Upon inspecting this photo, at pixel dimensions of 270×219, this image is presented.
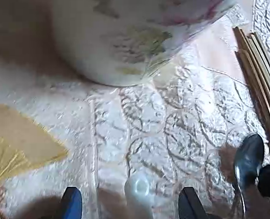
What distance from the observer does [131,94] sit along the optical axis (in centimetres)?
17.1

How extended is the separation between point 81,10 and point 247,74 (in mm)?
181

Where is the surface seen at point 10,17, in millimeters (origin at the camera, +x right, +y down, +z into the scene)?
(-88, -68, 158)

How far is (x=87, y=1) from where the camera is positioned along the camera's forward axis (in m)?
0.107

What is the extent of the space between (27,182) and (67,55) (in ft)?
0.264

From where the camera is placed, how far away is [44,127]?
0.136m

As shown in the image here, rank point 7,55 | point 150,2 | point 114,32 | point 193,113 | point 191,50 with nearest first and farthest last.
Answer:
point 150,2, point 114,32, point 7,55, point 193,113, point 191,50

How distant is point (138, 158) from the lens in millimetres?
149

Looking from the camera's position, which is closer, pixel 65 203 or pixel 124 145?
pixel 65 203

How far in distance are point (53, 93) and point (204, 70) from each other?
127 millimetres

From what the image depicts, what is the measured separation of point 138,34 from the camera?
4.67 inches

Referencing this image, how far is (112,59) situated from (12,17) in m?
0.086

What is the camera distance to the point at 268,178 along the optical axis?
0.150m

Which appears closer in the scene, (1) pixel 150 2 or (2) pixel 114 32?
(1) pixel 150 2

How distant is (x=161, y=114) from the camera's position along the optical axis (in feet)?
0.561

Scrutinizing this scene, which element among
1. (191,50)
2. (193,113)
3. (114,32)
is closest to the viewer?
(114,32)

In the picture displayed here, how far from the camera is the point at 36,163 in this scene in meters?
0.124

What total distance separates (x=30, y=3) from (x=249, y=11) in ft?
0.787

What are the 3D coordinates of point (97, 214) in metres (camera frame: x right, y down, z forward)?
(-0.019, 0.055, 0.124)

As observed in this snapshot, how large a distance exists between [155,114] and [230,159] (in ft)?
0.216

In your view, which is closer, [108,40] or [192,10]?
[192,10]

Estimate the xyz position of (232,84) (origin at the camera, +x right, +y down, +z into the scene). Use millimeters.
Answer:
(87, -23, 216)

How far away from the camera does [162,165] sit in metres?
0.152
